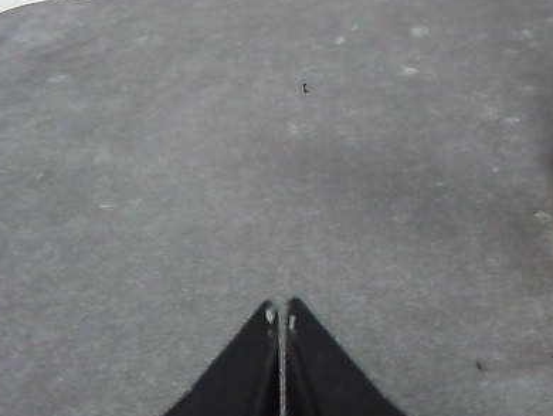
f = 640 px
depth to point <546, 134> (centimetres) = 36.4
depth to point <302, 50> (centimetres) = 50.1
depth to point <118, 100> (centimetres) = 47.0
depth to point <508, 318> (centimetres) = 26.5
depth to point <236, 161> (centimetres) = 38.5
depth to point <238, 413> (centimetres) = 8.4
